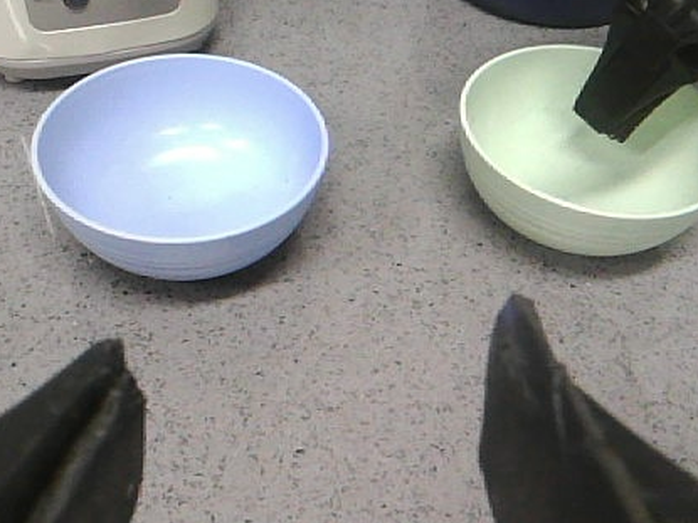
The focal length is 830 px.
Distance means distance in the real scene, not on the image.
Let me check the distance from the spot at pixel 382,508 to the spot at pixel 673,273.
about 0.198 m
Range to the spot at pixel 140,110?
about 0.419 m
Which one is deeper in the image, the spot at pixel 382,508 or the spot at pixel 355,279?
the spot at pixel 355,279
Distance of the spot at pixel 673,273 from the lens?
about 0.420 m
